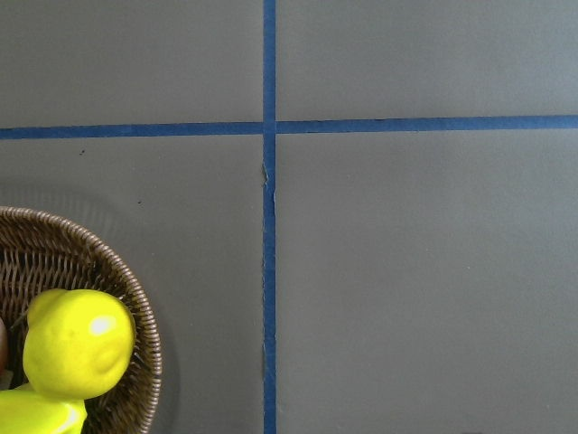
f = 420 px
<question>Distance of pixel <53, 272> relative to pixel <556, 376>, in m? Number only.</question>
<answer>0.414</answer>
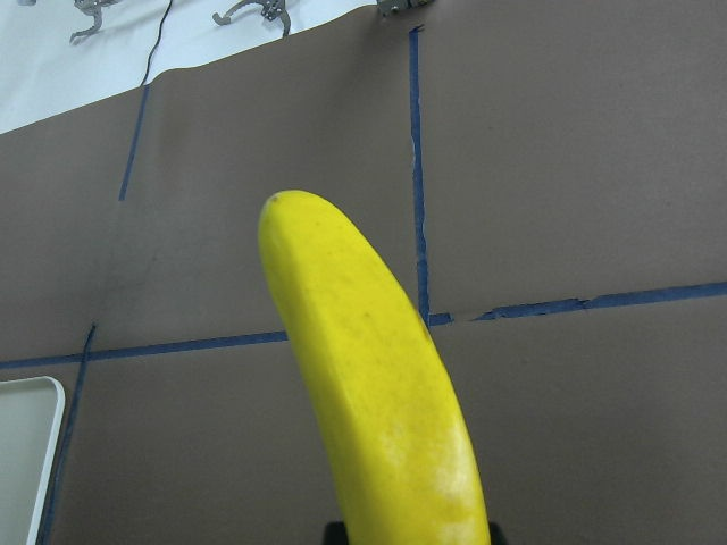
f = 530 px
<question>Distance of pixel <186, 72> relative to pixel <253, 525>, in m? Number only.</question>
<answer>0.590</answer>
